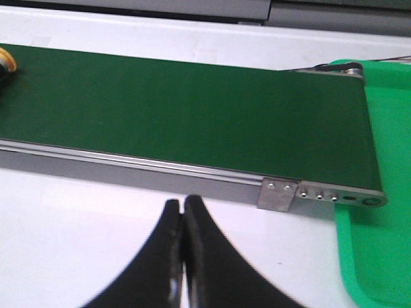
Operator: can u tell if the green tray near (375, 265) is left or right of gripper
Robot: right
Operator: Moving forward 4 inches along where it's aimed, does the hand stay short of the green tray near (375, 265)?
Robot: yes
